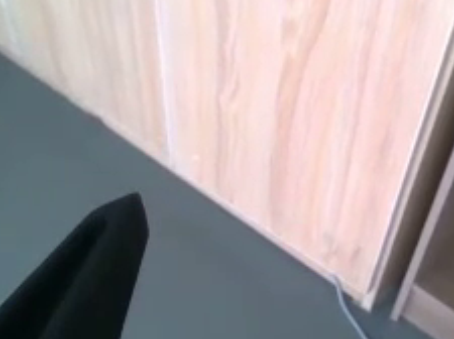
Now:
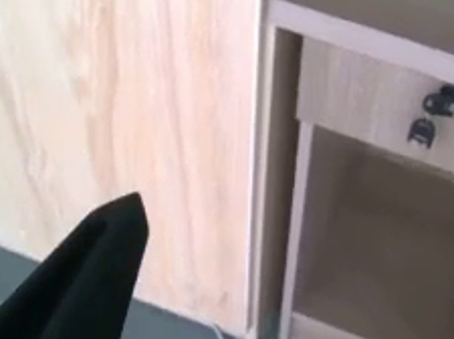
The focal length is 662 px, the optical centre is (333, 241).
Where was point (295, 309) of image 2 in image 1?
[416, 282]
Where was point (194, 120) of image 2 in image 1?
[380, 73]
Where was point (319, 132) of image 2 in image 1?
out of view
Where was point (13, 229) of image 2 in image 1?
[188, 152]
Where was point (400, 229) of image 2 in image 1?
out of view
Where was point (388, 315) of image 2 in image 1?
out of view
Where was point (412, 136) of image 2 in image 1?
out of view
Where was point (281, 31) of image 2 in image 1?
out of view
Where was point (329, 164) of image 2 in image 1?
out of view
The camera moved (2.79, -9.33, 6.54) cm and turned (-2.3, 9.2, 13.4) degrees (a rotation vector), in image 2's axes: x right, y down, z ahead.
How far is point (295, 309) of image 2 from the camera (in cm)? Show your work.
In image 1: (416, 282)
Lens distortion: small
With the camera's turn undone = (416, 282) rotated by (2.3, -9.2, -13.4) degrees = (314, 248)
Disparity in y = 248 - 309 = -61 px
Pixels from centre = 248 - 241 = 7 px
Depth = (focal length * move down - pixels from centre * move ahead) / disparity = (662 * (-9.33) - 7 * 6.54) / (-61) = (-6176.46 - 45.78) / (-61) = -6222.24 / (-61) = 102.0 cm
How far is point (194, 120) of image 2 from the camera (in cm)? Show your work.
In image 1: (380, 73)
Lens distortion: small
With the camera's turn undone = (380, 73) rotated by (2.3, -9.2, -13.4) degrees = (230, 49)
Disparity in y = 49 - 120 = -71 px
Pixels from centre = 49 - 241 = -192 px
Depth = (focal length * move down - pixels from centre * move ahead) / disparity = (662 * (-9.33) - (-192) * 6.54) / (-71) = (-6176.46 - (-1255.68)) / (-71) = -4920.78 / (-71) = 69.3 cm
